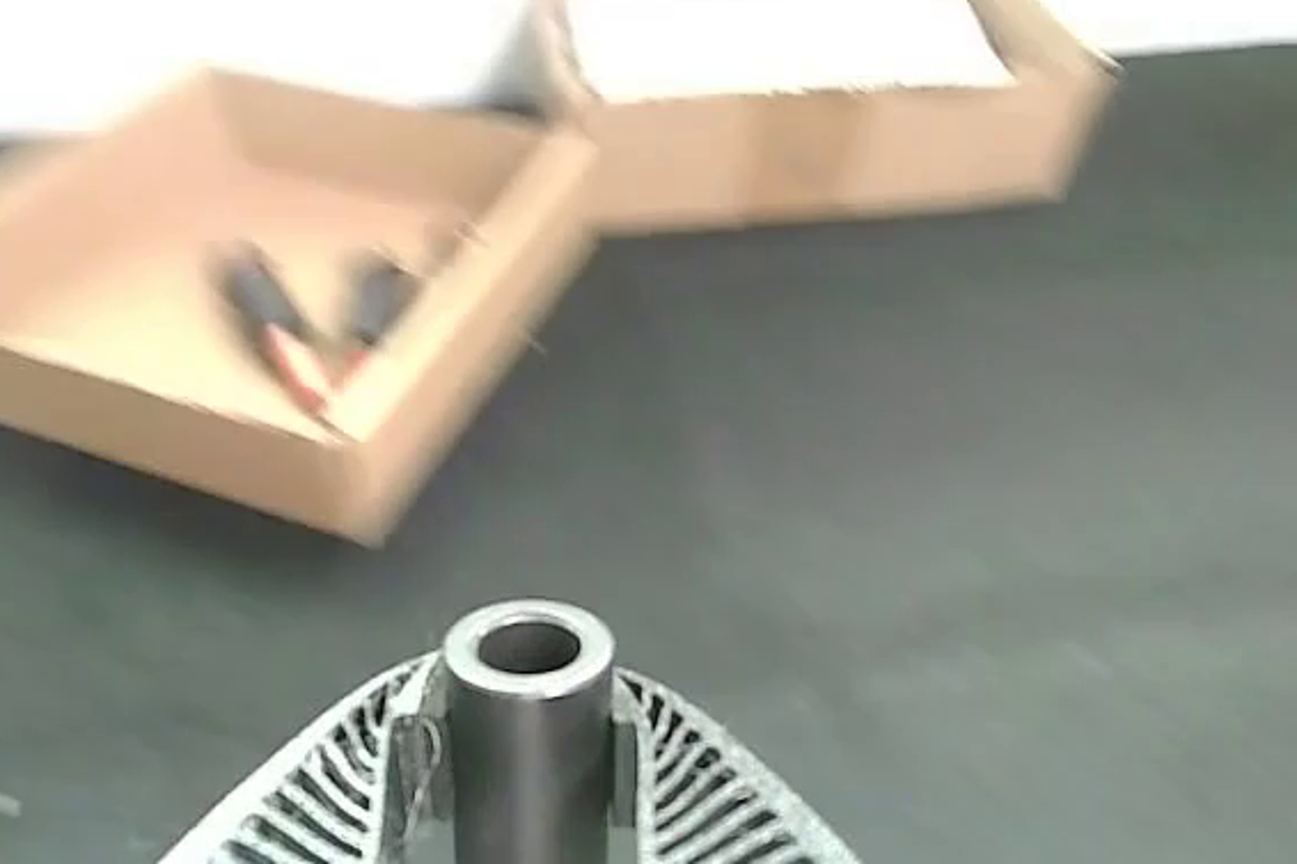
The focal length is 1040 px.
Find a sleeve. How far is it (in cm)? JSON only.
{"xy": [528, 787], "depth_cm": 12.0}
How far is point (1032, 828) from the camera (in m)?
0.230
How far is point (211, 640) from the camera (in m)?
0.272
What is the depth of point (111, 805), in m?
0.243
